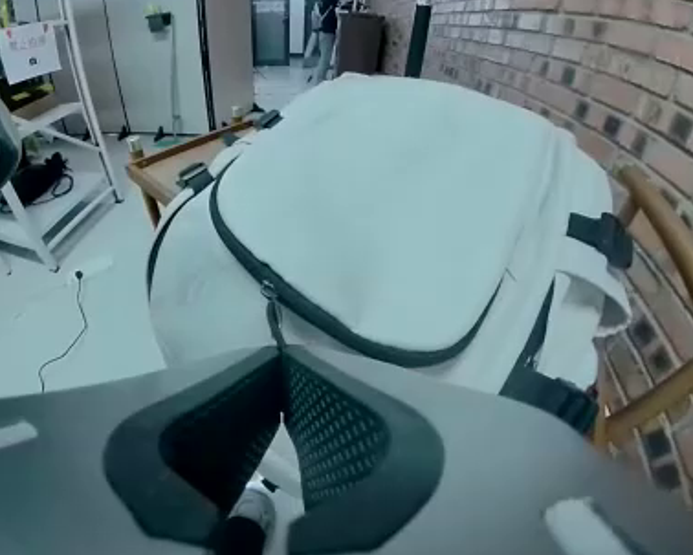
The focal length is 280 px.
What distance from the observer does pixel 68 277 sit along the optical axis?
0.825 metres

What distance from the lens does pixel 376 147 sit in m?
0.217

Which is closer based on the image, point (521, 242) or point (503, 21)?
point (521, 242)

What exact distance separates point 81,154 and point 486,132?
268.7 cm

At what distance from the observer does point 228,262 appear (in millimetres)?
210

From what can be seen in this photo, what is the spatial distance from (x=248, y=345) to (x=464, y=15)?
1.417m

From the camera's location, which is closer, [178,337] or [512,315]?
[512,315]

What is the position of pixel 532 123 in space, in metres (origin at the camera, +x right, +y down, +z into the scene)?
(0.182, -0.132, 0.219)

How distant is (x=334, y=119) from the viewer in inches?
9.49

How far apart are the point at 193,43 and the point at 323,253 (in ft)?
7.259

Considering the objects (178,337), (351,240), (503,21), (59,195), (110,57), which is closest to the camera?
(351,240)

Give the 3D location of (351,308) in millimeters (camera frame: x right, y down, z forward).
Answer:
(3, 18, 166)

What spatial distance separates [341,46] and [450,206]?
279.2cm

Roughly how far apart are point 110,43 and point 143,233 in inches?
72.13

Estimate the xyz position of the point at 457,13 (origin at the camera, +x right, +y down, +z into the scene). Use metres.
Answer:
(0.567, -1.111, 0.875)

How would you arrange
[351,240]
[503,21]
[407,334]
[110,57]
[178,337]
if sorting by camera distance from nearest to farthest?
[407,334] → [351,240] → [178,337] → [503,21] → [110,57]

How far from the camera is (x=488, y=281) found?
162mm

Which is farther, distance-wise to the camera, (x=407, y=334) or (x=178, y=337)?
(x=178, y=337)

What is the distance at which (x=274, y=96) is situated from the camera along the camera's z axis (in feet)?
9.345

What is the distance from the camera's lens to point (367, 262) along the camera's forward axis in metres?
0.176

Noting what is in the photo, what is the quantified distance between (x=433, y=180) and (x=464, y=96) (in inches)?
5.37

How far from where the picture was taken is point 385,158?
0.210 m

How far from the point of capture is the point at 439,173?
19.7 centimetres
